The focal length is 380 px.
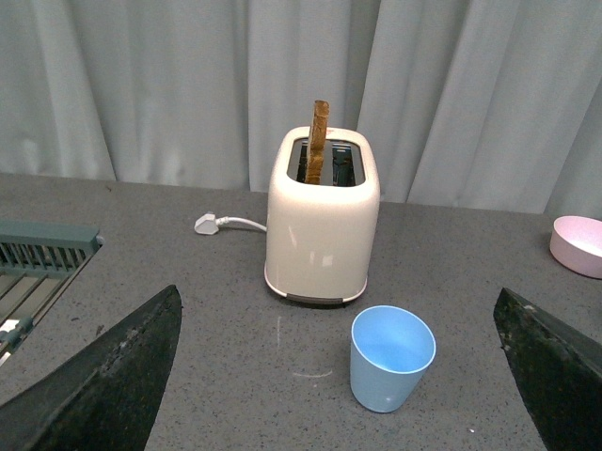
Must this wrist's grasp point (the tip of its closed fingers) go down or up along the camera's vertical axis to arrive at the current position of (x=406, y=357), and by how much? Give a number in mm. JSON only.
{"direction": "down", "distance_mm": 111}

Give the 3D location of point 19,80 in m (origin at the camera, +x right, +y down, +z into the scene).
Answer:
(-0.495, -0.265, 0.654)

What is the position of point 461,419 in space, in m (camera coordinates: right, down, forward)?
(0.161, 0.189, 0.372)

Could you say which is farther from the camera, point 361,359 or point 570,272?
point 570,272

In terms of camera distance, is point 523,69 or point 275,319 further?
point 523,69

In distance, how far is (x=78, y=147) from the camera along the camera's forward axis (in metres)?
0.71

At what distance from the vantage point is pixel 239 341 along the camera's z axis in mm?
431

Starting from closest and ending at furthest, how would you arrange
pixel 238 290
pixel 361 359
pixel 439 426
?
pixel 361 359, pixel 439 426, pixel 238 290

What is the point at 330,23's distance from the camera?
55.4cm

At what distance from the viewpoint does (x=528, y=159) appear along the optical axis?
26.22 inches

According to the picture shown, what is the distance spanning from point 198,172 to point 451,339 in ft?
1.73

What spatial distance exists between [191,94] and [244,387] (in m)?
0.49

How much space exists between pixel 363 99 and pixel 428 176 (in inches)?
7.65

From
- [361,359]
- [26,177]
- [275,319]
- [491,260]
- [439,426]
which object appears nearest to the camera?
[361,359]

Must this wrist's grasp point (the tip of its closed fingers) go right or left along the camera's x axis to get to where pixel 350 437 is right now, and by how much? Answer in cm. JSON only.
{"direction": "right", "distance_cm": 3.7}

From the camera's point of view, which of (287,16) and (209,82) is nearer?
(287,16)

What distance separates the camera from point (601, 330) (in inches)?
19.06

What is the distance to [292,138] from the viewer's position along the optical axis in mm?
508

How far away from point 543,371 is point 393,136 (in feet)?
2.01

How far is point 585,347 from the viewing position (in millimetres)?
75

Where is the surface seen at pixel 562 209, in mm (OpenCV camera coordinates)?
(511, -41, 727)

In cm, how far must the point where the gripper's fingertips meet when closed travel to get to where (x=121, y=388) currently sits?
5.5

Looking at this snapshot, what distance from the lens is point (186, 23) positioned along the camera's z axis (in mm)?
577

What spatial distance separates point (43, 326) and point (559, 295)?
26.73 inches

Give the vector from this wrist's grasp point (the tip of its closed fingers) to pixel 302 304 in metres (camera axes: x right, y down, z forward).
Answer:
(-0.008, 0.077, 0.384)

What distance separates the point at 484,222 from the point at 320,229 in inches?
16.83

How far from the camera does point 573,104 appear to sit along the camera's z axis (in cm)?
60.9
